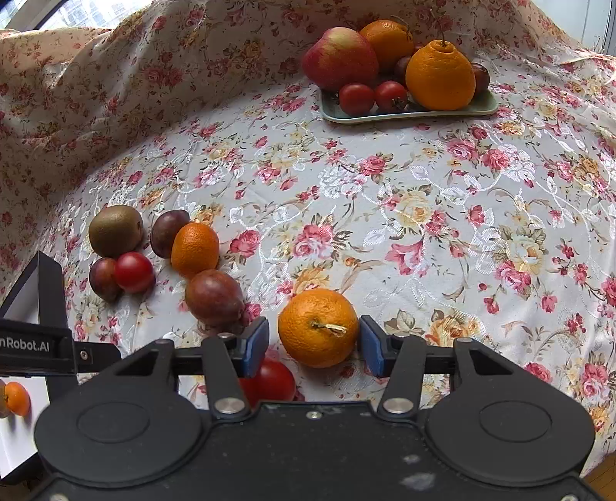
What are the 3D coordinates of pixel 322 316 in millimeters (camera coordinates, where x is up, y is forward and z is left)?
(-30, 132, -3)

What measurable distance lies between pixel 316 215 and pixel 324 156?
0.200 ft

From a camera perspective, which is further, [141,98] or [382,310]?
[141,98]

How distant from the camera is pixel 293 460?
0.136 feet

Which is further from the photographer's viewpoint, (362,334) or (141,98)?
(141,98)

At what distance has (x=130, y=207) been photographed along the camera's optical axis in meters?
0.214

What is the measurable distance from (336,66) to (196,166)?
16.5 centimetres

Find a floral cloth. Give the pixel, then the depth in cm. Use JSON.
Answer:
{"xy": [385, 200], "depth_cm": 19.4}

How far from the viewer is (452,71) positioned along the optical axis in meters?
0.185

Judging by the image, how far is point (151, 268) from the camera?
0.196 m

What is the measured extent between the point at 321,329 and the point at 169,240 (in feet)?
0.434

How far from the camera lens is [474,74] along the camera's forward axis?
0.190 m

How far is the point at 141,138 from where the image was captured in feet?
1.087

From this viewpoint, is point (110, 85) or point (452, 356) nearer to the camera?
point (452, 356)

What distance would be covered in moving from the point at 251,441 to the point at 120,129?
0.442 meters

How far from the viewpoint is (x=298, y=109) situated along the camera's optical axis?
0.271 meters

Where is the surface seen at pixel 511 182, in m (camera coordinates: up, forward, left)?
(0.054, 0.179, -0.149)

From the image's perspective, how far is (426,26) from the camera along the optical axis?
25.5cm
